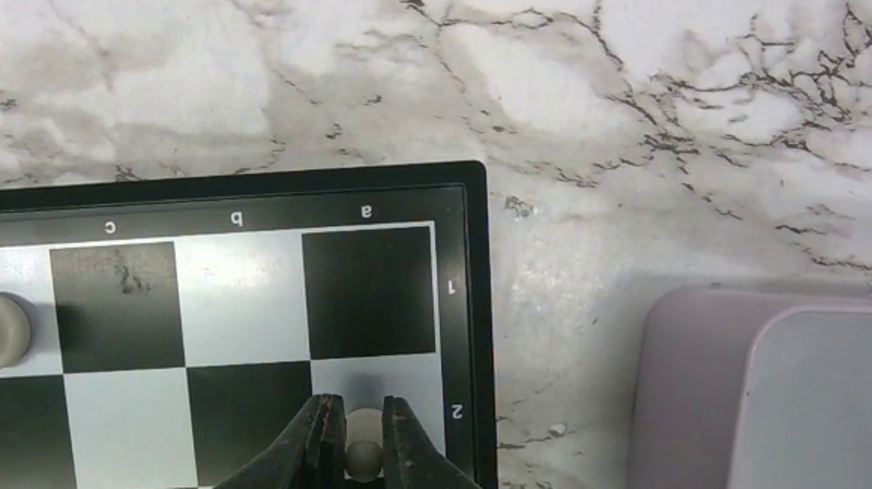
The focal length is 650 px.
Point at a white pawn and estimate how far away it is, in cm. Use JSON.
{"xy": [362, 453], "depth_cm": 15.6}
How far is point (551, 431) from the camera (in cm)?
18.4
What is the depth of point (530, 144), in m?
0.174
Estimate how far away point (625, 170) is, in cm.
17.5
